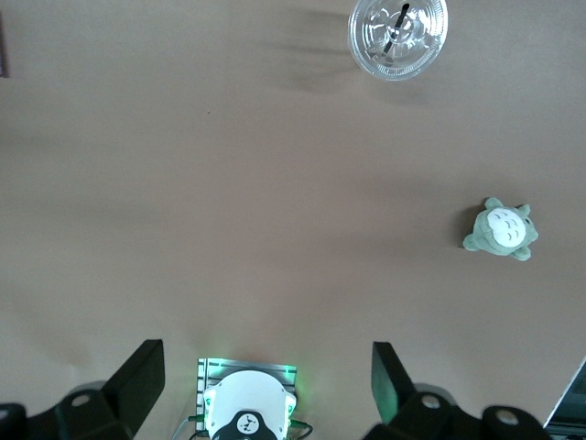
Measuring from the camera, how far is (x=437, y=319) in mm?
652

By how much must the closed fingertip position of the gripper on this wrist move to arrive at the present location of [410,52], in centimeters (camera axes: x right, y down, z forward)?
(13.3, -23.8, 20.9)

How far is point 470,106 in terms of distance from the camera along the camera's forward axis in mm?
515

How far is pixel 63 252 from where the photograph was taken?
58.8 centimetres

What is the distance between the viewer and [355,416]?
0.739m

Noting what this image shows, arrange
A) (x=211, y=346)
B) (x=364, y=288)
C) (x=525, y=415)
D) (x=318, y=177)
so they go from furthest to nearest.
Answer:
(x=211, y=346) > (x=364, y=288) > (x=318, y=177) > (x=525, y=415)

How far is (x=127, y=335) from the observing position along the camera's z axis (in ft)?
2.144

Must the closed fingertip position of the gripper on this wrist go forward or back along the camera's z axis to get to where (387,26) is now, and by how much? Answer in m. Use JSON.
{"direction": "forward", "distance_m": 0.195}

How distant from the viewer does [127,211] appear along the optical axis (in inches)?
22.18

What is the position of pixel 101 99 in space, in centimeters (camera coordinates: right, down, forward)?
(-27.7, -17.4, 50.1)

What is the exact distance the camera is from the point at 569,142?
21.17 inches

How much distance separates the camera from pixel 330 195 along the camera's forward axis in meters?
0.560

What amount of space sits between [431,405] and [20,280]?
28.37 inches

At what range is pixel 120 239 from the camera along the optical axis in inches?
22.89

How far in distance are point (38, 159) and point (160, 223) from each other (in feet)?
0.655

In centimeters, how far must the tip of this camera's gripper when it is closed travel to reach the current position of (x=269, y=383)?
58.1

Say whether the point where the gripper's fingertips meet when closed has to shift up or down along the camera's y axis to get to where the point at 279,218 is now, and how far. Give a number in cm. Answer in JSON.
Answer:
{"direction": "up", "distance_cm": 6.4}

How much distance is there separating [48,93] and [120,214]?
0.638ft

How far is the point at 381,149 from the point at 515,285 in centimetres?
35.7

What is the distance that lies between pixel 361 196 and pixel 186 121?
288 millimetres

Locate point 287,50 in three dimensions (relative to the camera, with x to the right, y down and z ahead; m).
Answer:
(-0.011, -0.233, 0.483)

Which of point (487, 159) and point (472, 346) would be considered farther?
point (472, 346)

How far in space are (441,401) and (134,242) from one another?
1.874ft

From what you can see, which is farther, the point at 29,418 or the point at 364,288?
the point at 364,288

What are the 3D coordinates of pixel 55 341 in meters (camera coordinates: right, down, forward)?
(-0.447, 0.223, 0.654)

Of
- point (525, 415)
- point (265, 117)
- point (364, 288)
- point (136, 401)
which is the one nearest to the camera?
point (525, 415)
